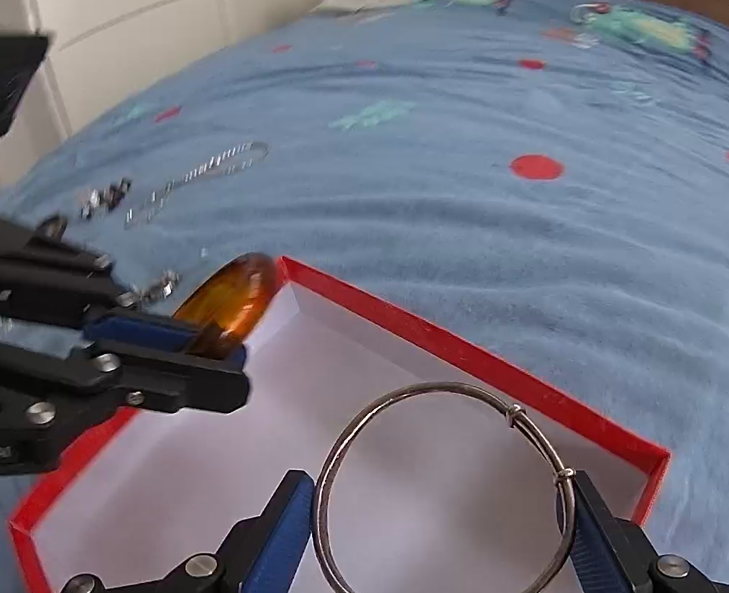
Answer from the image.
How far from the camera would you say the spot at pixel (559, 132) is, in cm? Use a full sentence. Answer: From where the picture was taken, the spot at pixel (559, 132) is about 40.6 cm away.
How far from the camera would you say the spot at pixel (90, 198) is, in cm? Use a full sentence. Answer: From where the picture was taken, the spot at pixel (90, 198) is about 42.6 cm away.
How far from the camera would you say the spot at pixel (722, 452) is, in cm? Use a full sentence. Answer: From where the picture was taken, the spot at pixel (722, 452) is about 14.3 cm away.
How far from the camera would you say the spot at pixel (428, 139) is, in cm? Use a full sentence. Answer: From where the picture was taken, the spot at pixel (428, 139) is about 40.0 cm away.
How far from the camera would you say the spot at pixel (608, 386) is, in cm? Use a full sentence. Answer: From where the picture was taken, the spot at pixel (608, 386) is about 18.0 cm away.
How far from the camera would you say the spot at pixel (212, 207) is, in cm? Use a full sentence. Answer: From where the picture was taken, the spot at pixel (212, 207) is about 35.2 cm away.
